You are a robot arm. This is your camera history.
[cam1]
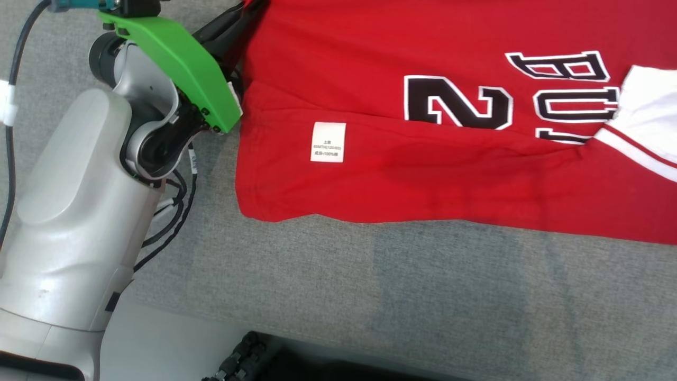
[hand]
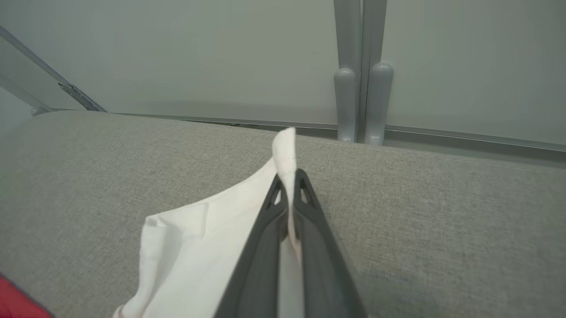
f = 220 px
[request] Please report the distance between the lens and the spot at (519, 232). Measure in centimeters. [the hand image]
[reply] 11.6
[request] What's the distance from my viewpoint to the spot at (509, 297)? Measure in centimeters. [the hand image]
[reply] 9.9
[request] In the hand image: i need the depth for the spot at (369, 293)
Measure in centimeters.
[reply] 11.3
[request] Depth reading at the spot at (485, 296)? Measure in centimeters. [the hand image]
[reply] 10.2
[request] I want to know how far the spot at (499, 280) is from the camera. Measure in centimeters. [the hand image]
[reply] 10.5
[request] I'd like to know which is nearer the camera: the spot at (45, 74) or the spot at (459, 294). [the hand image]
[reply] spot at (459, 294)
